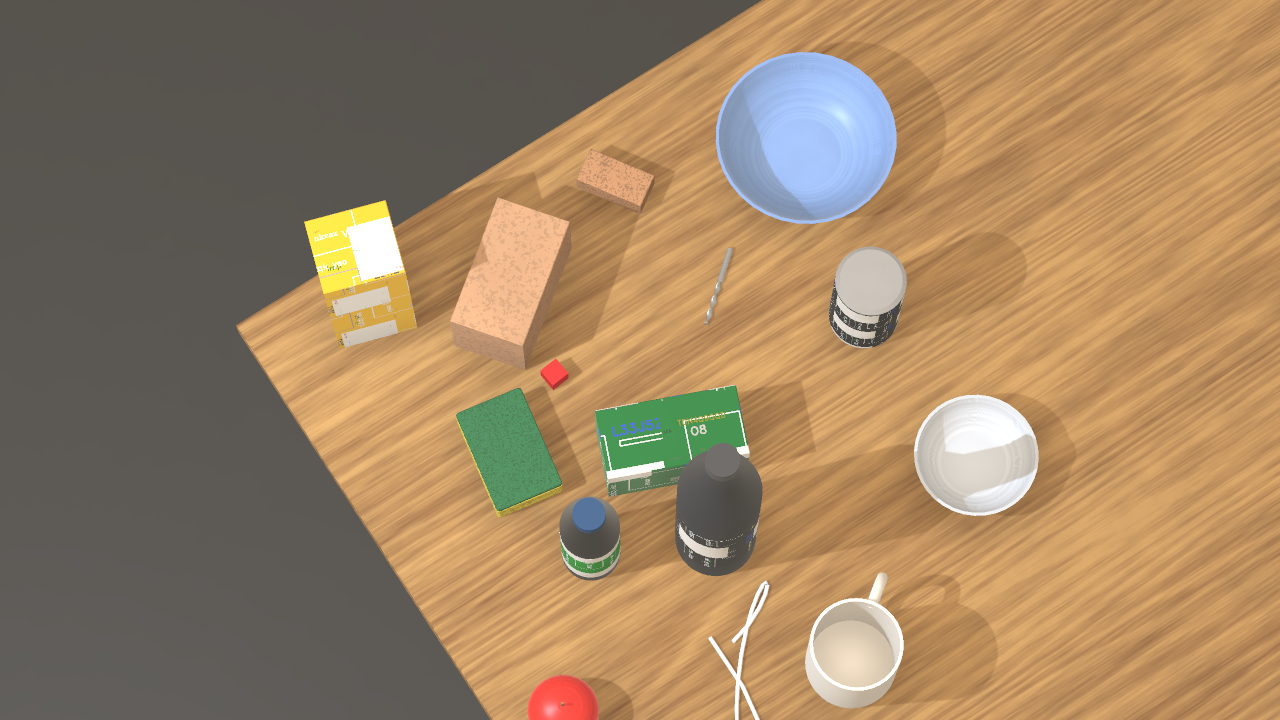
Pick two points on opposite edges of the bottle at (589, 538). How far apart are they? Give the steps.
Actual size: about 5.3 cm
Edges: (560, 538), (619, 538)
Size in the image = 619 - 560 = 59 px
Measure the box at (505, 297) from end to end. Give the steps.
Actual size: about 14.6 cm
Edges: (484, 355), (538, 211)
Size in the image = sqrt((538 - 484)^2 + (355 - 211)^2) = 154 px
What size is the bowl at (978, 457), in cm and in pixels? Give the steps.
Actual size: about 11.5 cm
Edges: (932, 411), (1019, 498)
Size in the image = sqrt((1019 - 932)^2 + (498 - 411)^2) = 123 px
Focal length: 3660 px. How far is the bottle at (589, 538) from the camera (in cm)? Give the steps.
Depth = focal length * actual size / size in the image = 3660 * 5.3 / 59 = 328.8 cm
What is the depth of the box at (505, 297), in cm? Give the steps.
Depth = focal length * actual size / size in the image = 3660 * 14.6 / 154 = 347.0 cm
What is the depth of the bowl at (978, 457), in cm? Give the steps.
Depth = focal length * actual size / size in the image = 3660 * 11.5 / 123 = 342.2 cm
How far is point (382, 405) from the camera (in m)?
3.46
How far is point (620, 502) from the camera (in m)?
3.43
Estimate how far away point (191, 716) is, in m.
4.30
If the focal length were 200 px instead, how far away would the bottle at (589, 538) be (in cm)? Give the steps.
Depth = focal length * actual size / size in the image = 200 * 5.3 / 59 = 18.0 cm
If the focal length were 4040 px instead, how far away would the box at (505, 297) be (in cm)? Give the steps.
Depth = focal length * actual size / size in the image = 4040 * 14.6 / 154 = 383.0 cm
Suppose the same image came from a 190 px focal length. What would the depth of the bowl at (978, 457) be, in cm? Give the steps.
Depth = focal length * actual size / size in the image = 190 * 11.5 / 123 = 17.8 cm
